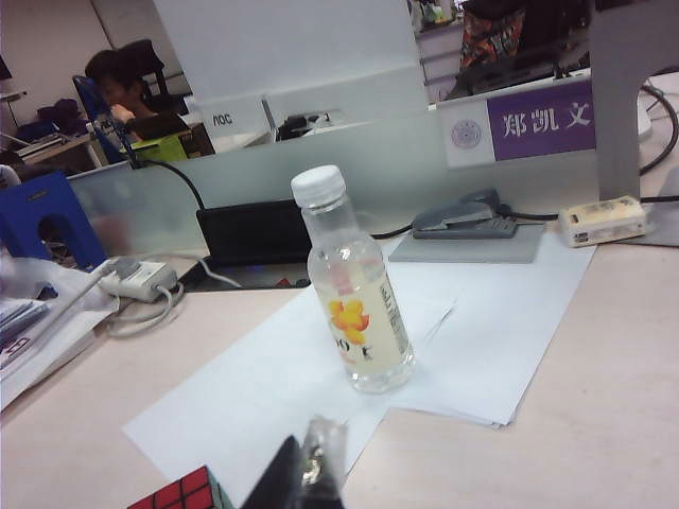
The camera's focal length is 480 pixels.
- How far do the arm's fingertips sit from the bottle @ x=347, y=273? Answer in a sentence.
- The distance from the fingertips to the bottle @ x=347, y=273 is 28.4 cm.
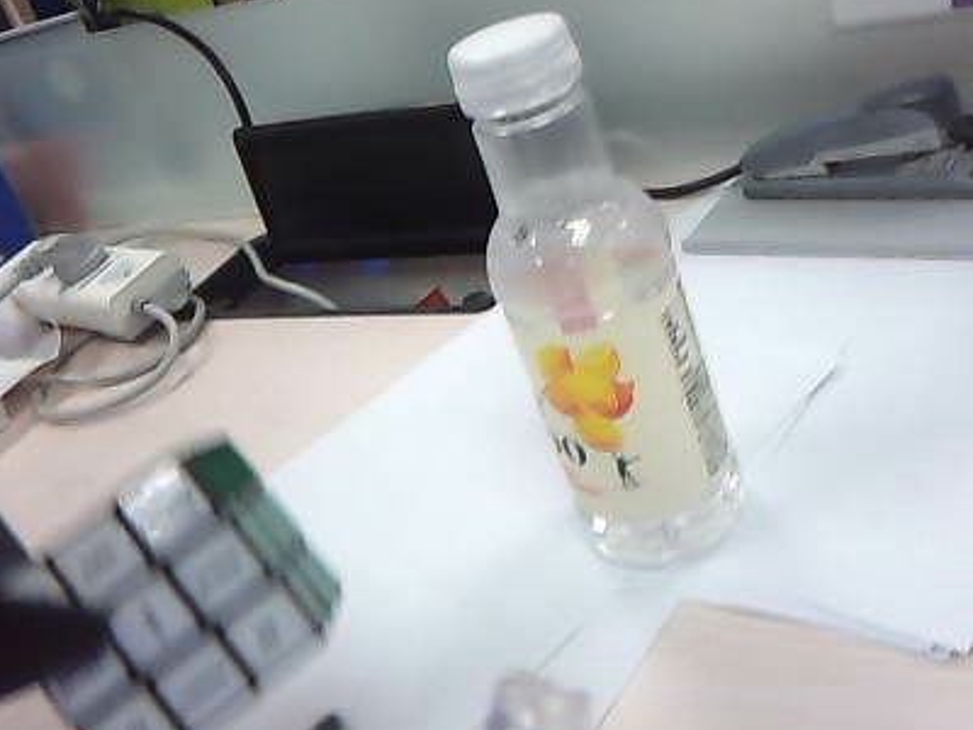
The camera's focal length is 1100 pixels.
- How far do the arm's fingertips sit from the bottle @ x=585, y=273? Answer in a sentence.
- The distance from the fingertips to the bottle @ x=585, y=273 is 26.6 cm.
